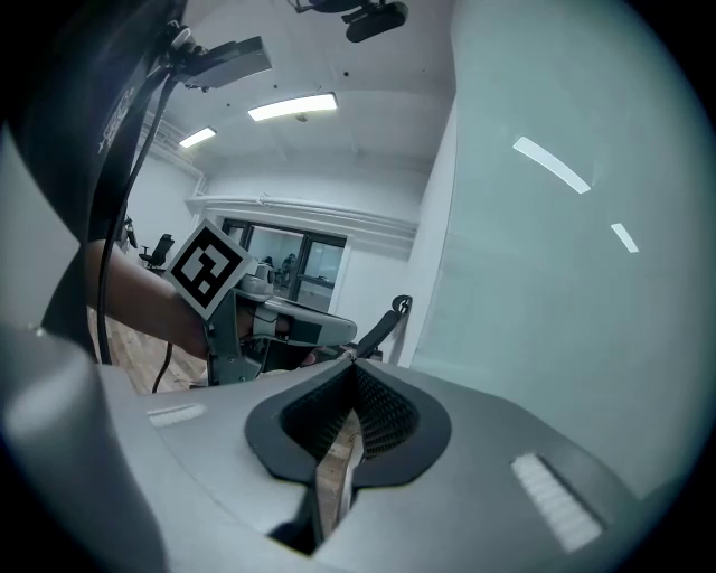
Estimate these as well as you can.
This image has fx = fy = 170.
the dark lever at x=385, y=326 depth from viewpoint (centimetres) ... 119
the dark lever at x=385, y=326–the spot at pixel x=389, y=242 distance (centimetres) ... 138
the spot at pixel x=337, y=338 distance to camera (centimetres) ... 17
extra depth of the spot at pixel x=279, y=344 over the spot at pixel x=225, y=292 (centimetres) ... 6
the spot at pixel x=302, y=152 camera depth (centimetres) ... 223
